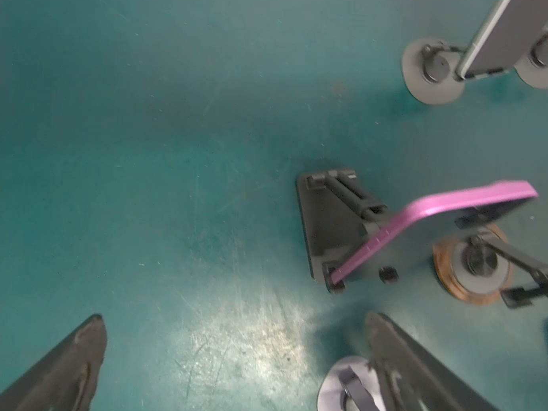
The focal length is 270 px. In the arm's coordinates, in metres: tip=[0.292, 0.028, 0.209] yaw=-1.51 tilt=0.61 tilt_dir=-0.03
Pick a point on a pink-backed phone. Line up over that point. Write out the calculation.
Pink-backed phone: pixel (504, 191)
Going straight down, the gripper lands at: (222, 259)
Offset right in the image ~ 0.139 m
Offset up in the image ~ 0.051 m
Image right, in the arm's axes = (cos(yaw), sin(yaw)) = (cos(-1.51), sin(-1.51)) = (0.061, -0.998)
Image up, in the arm's axes = (-sin(yaw), cos(yaw)) = (0.998, 0.061)
Move = offset right * image right + offset up * image up = 0.139 * (0.061, -0.998) + 0.051 * (0.998, 0.061) = (0.059, -0.136) m
New position = tip + move = (0.292, 0.028) + (0.059, -0.136) = (0.351, -0.108) m
Length of the move = sqrt(0.059**2 + (-0.136)**2) = 0.148 m
Already lined up (within 0.02 m)? 0.148 >= 0.02, so no
